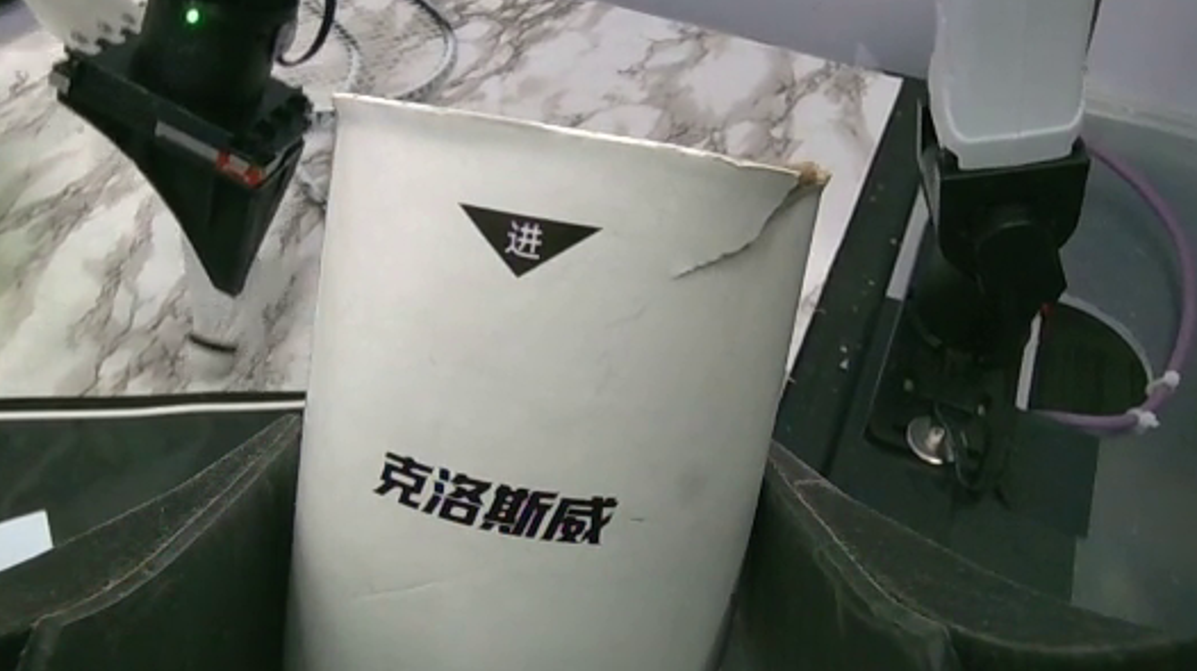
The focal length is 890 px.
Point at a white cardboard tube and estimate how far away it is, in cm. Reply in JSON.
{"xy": [554, 319], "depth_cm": 8.8}
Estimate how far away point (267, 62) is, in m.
0.397
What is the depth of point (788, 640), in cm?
11.6
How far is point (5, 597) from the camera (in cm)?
7.9
